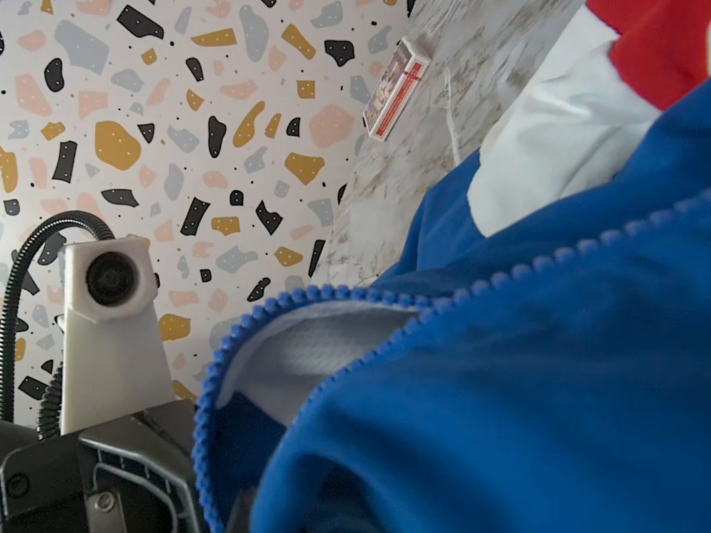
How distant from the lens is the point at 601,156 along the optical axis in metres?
0.179

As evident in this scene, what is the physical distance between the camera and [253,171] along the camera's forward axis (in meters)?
0.607

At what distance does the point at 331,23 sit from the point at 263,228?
0.273 m

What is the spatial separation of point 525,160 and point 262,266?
0.488 metres

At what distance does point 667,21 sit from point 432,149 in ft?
0.807

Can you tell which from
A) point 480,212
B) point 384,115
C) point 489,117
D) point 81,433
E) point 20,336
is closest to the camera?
point 81,433

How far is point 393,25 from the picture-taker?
620 millimetres

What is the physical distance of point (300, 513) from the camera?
7.7 centimetres

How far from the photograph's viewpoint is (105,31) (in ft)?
1.694

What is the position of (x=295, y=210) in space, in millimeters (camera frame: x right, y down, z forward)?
(-91, -74, 636)

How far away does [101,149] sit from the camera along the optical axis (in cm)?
54.2

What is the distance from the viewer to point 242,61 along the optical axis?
573 mm

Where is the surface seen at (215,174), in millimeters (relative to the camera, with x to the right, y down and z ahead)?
(-195, -119, 593)

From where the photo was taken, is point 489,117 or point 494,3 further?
point 494,3

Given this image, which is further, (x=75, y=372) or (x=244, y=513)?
(x=75, y=372)

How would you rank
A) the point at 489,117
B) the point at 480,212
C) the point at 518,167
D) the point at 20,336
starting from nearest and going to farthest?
the point at 518,167, the point at 480,212, the point at 489,117, the point at 20,336

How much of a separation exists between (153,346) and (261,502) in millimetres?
132

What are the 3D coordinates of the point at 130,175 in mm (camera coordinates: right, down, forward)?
(-305, -115, 560)

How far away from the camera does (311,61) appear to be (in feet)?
1.963

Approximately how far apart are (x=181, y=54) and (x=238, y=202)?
19.6cm

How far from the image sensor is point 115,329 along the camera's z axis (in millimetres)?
176

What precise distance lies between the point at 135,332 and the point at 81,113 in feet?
1.590

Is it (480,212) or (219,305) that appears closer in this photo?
(480,212)
